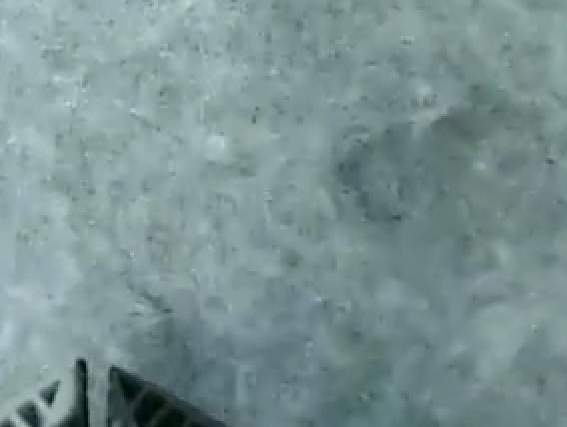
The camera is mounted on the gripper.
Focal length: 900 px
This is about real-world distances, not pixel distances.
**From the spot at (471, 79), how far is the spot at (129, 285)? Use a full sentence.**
Measured point to point, the spot at (471, 79) and the spot at (129, 285) are 82 millimeters apart.

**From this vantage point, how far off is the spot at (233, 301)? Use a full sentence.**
The distance from the camera to the spot at (233, 301) is 166 millimeters.

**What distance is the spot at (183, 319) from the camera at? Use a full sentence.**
The z-distance from the camera to the spot at (183, 319) is 164 millimeters.

